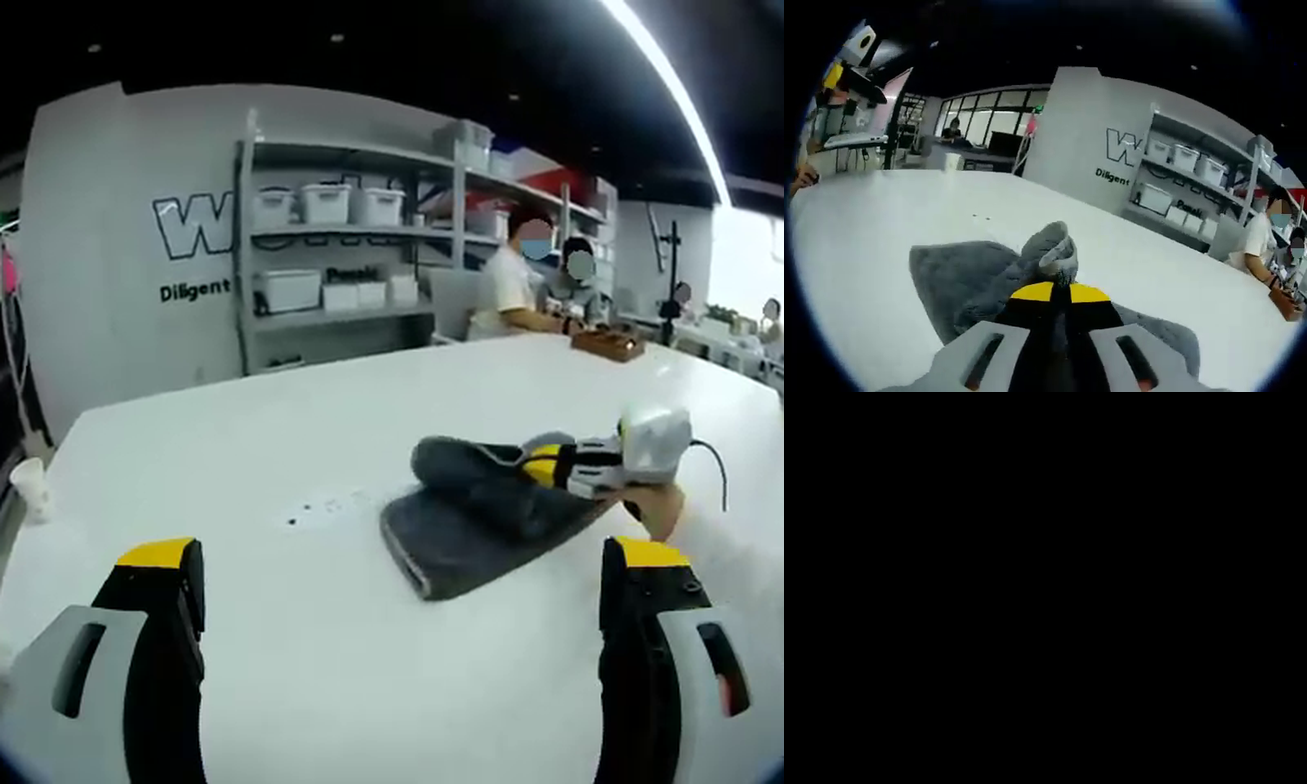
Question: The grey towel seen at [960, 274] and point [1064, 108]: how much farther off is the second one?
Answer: Around 90.6 inches

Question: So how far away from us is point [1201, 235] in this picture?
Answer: Around 59.4 inches

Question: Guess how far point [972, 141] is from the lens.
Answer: Around 171.1 inches

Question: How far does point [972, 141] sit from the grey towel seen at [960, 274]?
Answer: Around 200.9 inches

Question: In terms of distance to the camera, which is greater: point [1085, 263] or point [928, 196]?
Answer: Point [928, 196]

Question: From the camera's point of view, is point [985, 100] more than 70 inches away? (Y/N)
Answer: Y

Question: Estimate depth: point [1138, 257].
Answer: Around 15.6 inches

